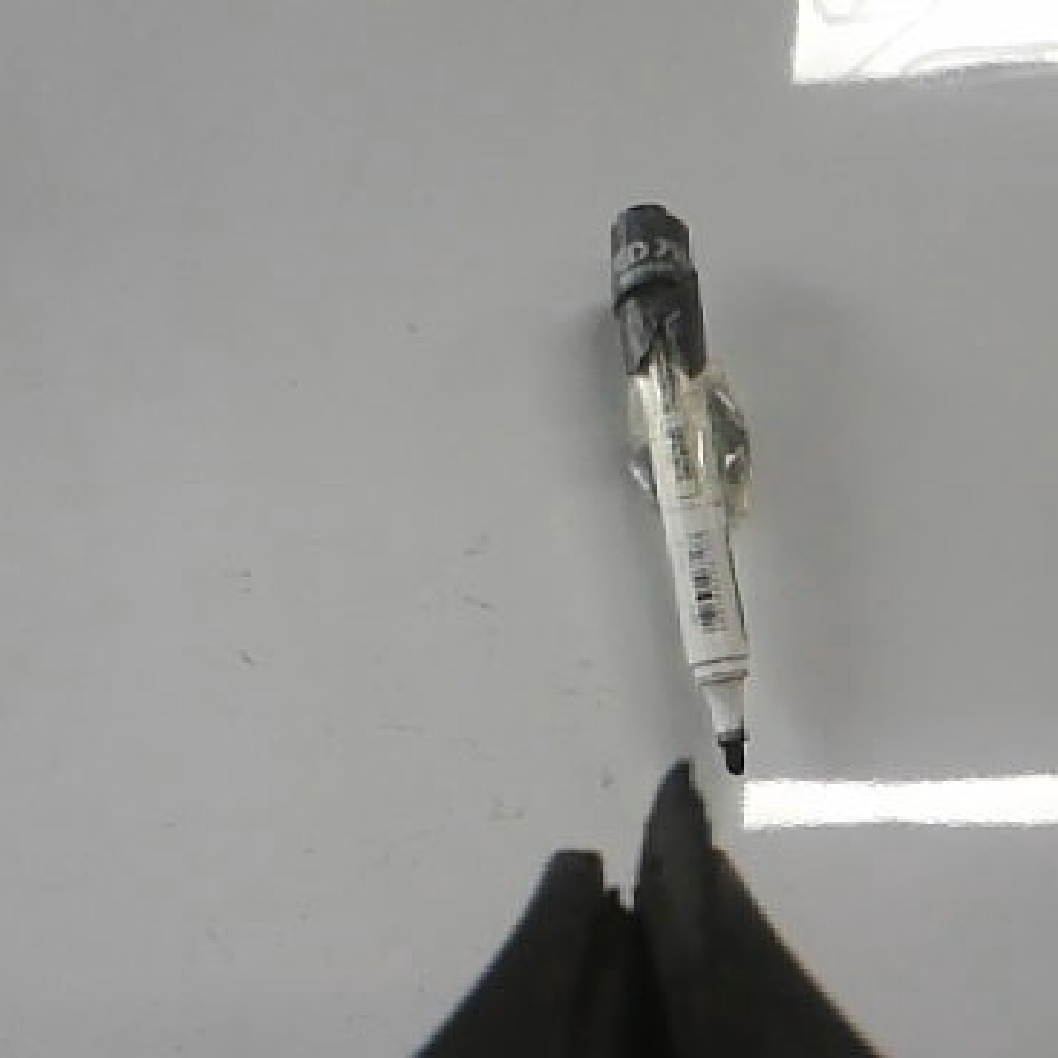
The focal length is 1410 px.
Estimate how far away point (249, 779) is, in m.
0.339
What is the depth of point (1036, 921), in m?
0.331
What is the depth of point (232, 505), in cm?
35.0
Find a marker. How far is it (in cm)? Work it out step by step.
Location: (690, 459)
Opposite edges: (662, 208), (724, 758)
Size in pixels = √((724 - 662)² + (758 - 208)²) = 553 px
Physical size ≈ 13.0 cm
Depth = focal length · physical size / size in pixels = 1410 · 13.0 / 553 = 33.1 cm
